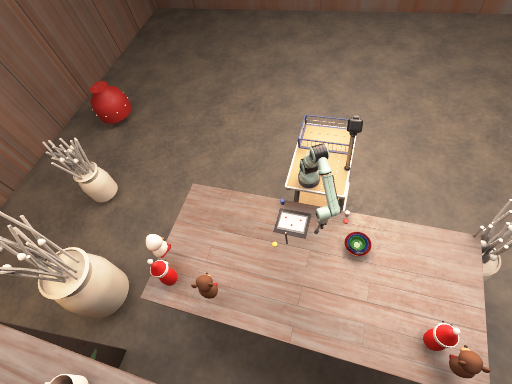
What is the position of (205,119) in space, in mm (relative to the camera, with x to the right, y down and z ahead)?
(-706, -1013, 4409)

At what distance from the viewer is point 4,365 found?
129.1cm

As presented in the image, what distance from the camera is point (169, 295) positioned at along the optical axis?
2.346 metres

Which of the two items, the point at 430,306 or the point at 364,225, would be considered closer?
the point at 430,306

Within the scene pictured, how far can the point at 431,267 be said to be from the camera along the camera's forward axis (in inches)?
86.20

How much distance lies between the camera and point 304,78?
4.570 meters

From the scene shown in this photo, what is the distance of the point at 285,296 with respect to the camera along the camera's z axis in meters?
2.225

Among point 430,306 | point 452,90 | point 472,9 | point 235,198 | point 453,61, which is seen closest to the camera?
point 430,306

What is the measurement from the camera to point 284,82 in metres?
4.586

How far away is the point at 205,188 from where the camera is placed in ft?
9.246

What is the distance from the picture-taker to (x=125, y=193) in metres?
3.913

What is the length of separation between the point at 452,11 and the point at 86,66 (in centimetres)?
574.8

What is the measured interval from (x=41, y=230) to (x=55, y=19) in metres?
2.890

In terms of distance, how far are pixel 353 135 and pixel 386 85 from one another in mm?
2611

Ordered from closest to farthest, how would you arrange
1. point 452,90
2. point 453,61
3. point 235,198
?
point 235,198
point 452,90
point 453,61

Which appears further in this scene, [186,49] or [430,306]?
[186,49]

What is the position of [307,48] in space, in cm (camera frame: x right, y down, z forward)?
(80.4, -224.2, 492.9)

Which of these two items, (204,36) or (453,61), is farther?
(204,36)

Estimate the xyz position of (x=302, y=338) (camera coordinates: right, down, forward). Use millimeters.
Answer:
(305, 960, 2068)

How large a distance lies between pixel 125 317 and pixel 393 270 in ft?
8.216

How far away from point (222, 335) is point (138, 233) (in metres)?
1.500

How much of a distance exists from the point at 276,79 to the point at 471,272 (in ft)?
11.590

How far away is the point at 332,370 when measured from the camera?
261.6 cm
